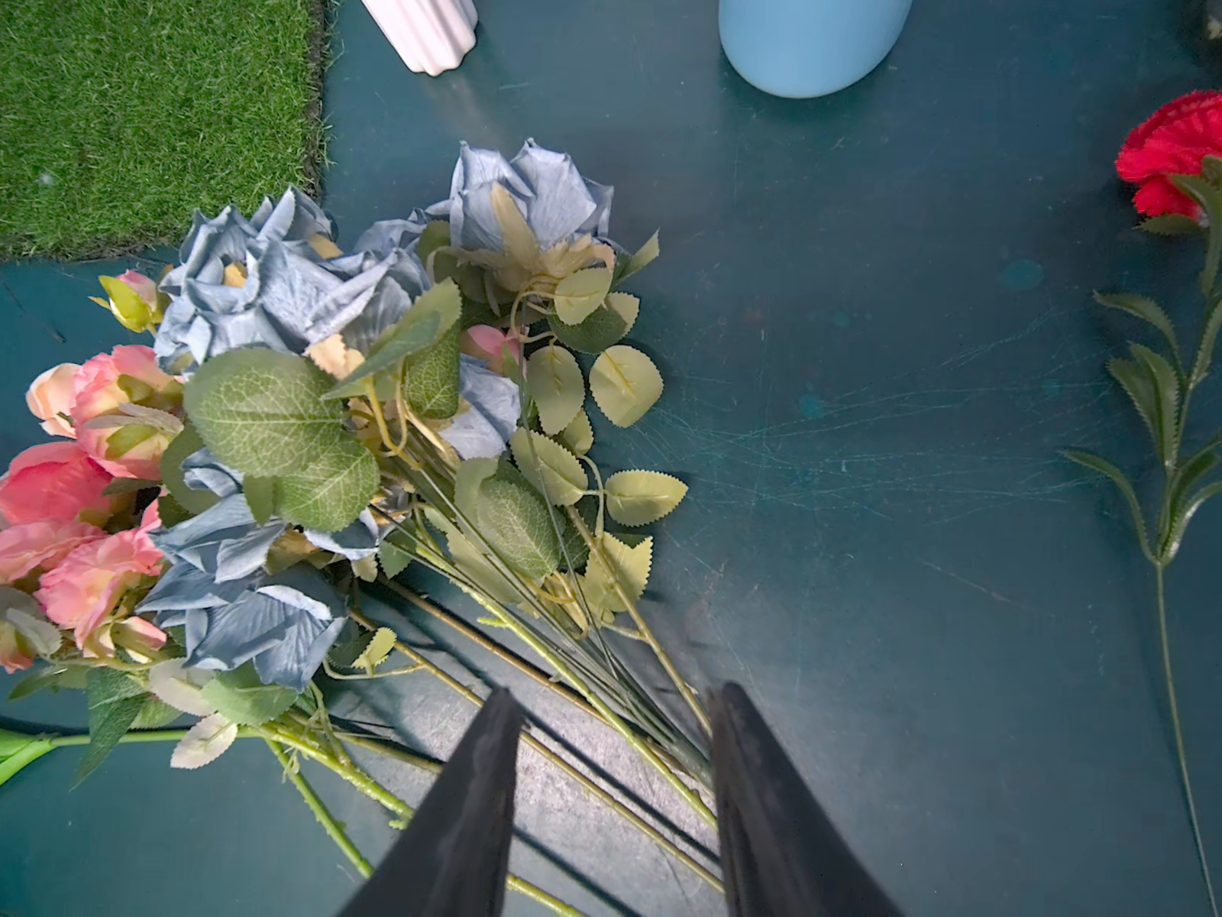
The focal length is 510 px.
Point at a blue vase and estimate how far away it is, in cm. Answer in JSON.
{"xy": [800, 49], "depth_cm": 25.6}
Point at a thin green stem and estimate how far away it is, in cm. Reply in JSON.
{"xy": [1156, 565], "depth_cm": 22.2}
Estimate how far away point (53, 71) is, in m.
0.422
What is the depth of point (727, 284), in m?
0.288
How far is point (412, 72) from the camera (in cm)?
35.3
